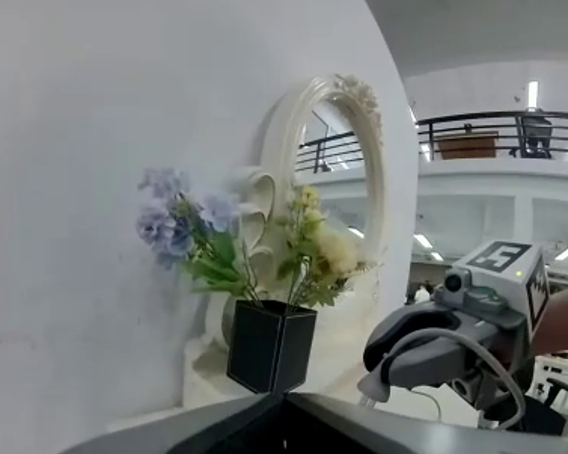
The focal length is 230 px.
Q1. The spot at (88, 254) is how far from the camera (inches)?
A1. 10.1 in.

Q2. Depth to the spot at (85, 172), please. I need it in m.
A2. 0.262 m.

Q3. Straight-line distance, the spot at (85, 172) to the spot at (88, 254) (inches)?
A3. 4.4 in.

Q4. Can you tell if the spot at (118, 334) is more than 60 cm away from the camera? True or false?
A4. False.

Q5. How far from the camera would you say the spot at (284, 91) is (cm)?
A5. 51.9 cm.

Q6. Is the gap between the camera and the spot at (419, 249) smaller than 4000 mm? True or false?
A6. False.

